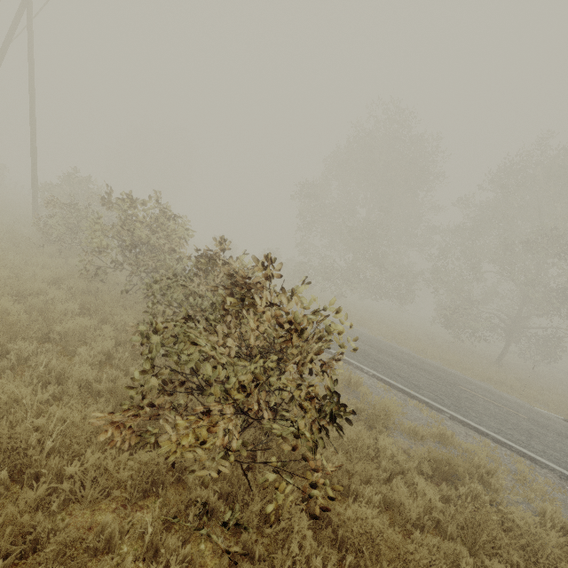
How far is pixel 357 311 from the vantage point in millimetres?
25562

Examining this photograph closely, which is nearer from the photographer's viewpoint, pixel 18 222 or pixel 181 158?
pixel 18 222

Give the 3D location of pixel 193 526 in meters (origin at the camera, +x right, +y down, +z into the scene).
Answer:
(-0.92, 2.46, 2.88)

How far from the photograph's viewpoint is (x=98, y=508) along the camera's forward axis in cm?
304

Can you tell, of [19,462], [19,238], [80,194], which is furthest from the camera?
[80,194]

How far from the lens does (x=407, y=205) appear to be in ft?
93.6

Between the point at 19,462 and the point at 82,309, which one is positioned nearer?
the point at 19,462

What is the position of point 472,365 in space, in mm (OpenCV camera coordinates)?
(12742, 5486, 19188)

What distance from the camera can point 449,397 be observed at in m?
9.81

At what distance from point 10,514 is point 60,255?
11342 mm

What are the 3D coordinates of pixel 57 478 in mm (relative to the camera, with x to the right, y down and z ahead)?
(-2397, 2059, 3002)

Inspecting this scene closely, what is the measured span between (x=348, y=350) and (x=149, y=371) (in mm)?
9504

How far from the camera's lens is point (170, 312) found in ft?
11.5

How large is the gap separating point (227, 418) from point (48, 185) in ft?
66.8

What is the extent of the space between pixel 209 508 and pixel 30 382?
3308mm

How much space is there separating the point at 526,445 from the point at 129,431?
10.1 metres

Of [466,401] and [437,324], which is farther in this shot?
[437,324]

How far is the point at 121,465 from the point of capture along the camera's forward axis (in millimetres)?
2996

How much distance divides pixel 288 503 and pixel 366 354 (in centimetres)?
908

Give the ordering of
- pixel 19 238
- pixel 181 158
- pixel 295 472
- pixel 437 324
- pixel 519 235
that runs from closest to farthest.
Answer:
pixel 295 472 → pixel 19 238 → pixel 519 235 → pixel 437 324 → pixel 181 158

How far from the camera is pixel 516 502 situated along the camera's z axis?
542cm

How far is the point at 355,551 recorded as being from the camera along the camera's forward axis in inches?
132

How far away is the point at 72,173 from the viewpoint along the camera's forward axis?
17.0m
